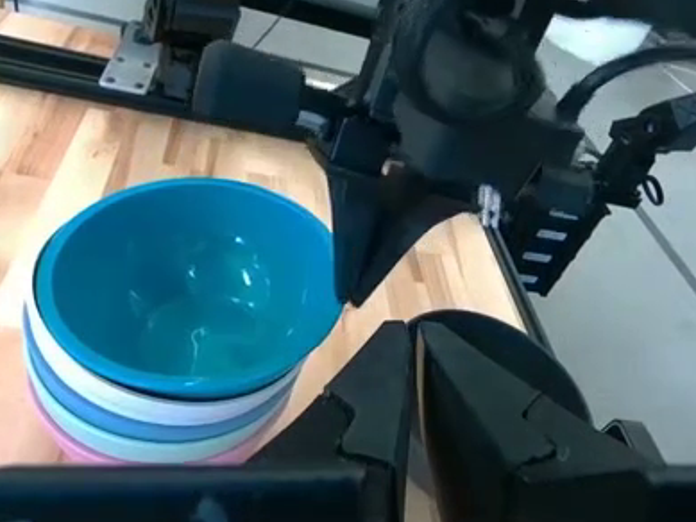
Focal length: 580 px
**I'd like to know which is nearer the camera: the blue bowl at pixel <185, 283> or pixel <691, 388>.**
The blue bowl at pixel <185, 283>.

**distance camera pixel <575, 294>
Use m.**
2.02 metres.

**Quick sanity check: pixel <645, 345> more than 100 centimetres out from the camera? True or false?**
True.

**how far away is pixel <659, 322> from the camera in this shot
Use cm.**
204 centimetres.

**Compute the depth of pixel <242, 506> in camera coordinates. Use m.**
0.04 metres.

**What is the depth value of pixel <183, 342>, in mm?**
334 millimetres.

